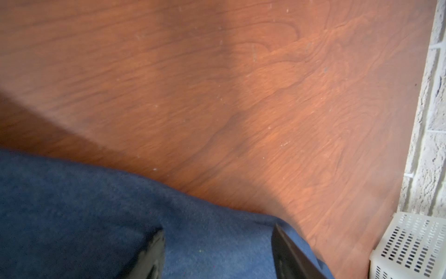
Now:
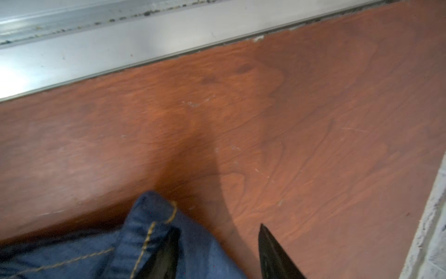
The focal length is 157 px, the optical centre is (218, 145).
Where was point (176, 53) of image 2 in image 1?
out of view
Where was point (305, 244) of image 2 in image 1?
[380, 77]
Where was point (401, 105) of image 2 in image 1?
out of view
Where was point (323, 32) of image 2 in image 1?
out of view
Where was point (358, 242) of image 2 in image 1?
[397, 96]
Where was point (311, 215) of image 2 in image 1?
[386, 45]
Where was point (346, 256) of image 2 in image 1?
[392, 109]
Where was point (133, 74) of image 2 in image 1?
out of view
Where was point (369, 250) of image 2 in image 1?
[400, 111]
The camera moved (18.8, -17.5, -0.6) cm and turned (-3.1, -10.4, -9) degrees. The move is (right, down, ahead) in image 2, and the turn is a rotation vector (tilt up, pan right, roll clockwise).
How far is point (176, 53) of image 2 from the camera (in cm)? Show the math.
Match in image 1: out of view, so can't triangulate
Estimated depth ~ 10.4 cm
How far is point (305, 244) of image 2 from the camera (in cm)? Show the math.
Match in image 1: (380, 77)
Lens distortion: small, but non-square pixels can throw off triangulation
Estimated depth ~ 18.6 cm
